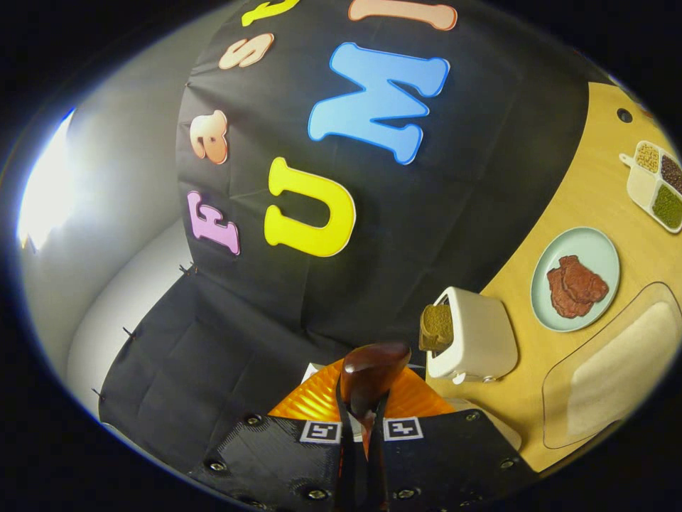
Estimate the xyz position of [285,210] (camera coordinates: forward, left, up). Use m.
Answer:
(0.652, 0.164, 0.151)

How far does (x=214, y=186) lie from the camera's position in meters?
0.699

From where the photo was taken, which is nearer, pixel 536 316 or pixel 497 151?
pixel 536 316

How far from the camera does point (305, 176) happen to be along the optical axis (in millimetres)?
564

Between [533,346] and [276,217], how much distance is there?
75.7cm

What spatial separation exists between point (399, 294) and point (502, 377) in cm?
41.6

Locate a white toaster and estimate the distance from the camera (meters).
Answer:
(474, 334), 0.335 meters

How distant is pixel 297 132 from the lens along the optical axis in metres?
0.498

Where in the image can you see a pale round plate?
[595, 245]

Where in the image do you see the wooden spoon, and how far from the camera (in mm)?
[368,373], 80 mm

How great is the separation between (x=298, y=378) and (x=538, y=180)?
4.001 ft

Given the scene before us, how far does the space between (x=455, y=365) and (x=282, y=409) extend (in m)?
0.341

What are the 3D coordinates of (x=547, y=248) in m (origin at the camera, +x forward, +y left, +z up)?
(0.310, -0.402, 0.020)

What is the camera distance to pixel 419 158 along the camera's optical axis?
440mm

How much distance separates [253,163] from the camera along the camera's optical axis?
593 mm

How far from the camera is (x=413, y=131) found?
407mm

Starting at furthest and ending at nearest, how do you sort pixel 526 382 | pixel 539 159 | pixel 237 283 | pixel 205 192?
pixel 237 283 → pixel 205 192 → pixel 539 159 → pixel 526 382

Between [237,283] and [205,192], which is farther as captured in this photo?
[237,283]

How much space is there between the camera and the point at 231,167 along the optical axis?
24.80 inches

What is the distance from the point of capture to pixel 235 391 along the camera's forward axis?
0.886 m
